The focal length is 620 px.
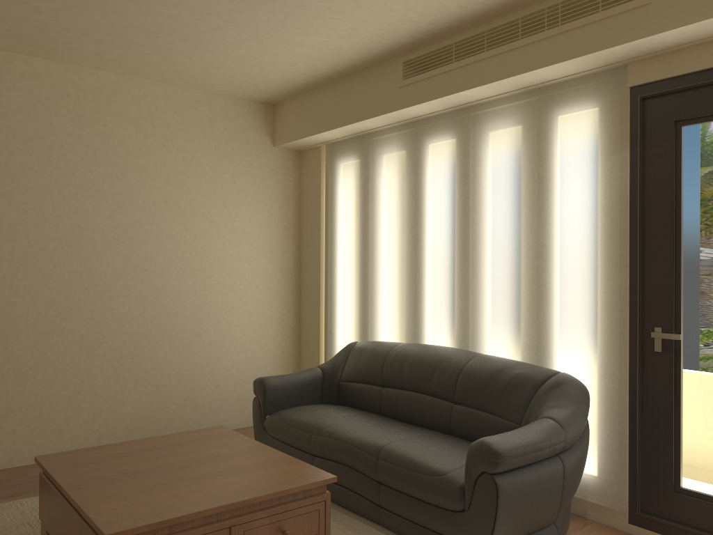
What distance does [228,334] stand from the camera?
554 centimetres

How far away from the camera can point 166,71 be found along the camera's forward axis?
486 centimetres

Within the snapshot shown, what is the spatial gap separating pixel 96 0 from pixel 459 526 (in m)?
3.50

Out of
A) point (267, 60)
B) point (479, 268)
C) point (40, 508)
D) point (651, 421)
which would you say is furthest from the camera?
point (267, 60)

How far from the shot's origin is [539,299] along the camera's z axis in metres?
3.85

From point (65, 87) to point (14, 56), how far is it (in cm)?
37

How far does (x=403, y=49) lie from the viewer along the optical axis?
4346mm

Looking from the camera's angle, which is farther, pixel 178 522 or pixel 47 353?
pixel 47 353

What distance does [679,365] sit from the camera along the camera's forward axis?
324 cm

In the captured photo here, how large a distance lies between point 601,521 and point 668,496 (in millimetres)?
439

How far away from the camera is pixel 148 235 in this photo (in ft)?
16.7

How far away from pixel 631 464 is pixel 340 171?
329 cm

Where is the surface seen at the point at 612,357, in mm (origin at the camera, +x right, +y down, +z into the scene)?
(1440, 507, 3474)

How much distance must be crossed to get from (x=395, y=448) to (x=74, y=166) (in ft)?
10.6

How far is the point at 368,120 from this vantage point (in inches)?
188

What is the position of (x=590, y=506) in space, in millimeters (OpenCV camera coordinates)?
(1363, 1391, 3592)

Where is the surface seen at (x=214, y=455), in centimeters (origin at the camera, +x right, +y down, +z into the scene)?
(-73, 97, 319)

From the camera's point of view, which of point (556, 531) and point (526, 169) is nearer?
point (556, 531)

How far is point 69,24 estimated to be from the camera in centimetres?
395

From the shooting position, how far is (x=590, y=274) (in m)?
3.59

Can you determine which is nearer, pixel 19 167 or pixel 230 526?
pixel 230 526

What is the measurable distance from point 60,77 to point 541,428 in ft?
13.7

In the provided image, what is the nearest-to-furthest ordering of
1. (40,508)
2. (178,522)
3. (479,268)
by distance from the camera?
(178,522), (40,508), (479,268)
